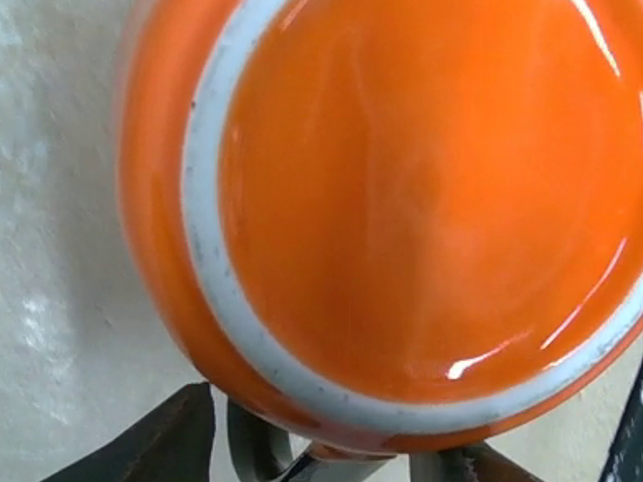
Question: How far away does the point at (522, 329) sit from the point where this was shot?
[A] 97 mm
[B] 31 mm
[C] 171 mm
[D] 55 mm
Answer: A

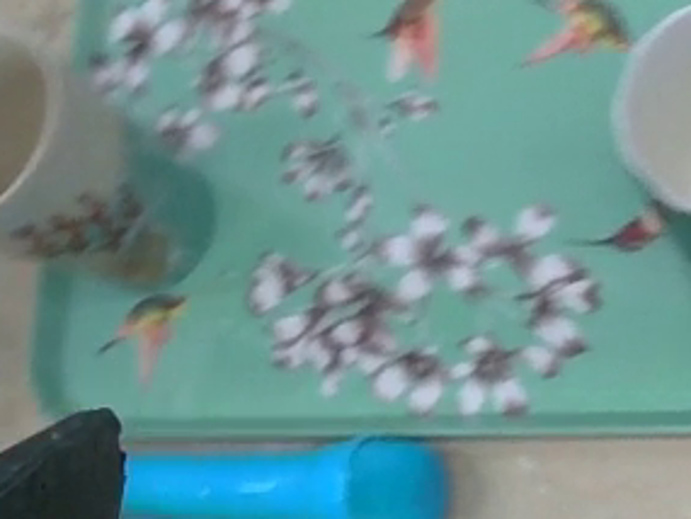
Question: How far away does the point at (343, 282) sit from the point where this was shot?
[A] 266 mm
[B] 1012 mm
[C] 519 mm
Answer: C

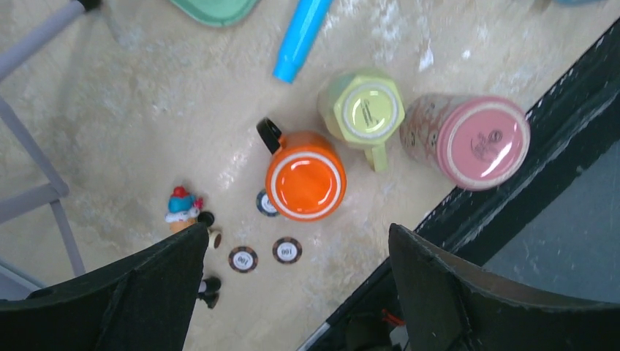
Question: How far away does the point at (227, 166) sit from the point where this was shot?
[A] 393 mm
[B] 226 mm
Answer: A

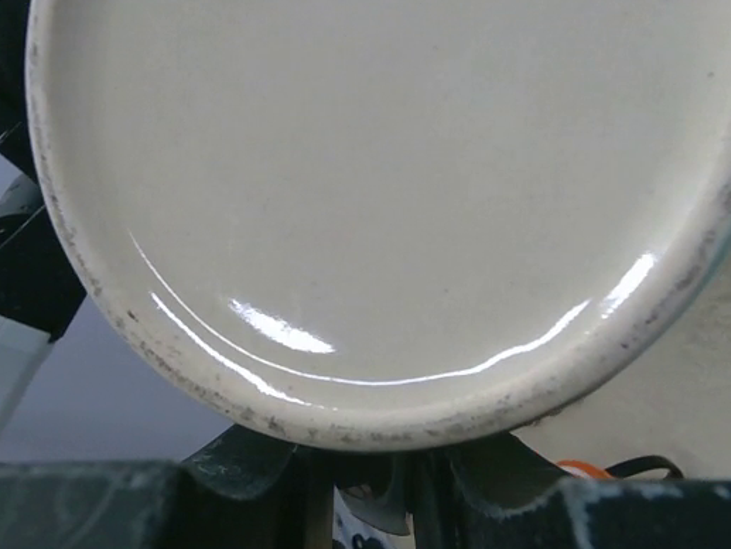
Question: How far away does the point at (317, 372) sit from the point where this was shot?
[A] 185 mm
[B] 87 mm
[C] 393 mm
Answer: B

